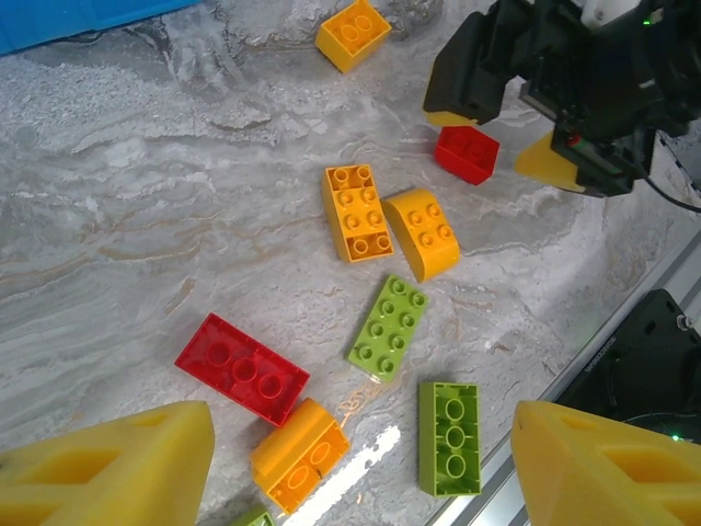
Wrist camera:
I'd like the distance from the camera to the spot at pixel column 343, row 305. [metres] The camera is 0.276 metres from the spot at pixel column 343, row 305.
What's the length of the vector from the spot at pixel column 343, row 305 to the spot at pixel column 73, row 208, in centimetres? It's about 16.4 centimetres.
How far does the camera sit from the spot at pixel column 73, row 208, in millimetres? Depth: 237 millimetres.
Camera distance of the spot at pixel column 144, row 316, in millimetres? Depth: 235 millimetres.
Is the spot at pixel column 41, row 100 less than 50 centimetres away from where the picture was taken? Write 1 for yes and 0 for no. 1
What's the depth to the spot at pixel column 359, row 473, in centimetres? I'd say 25.3 centimetres.
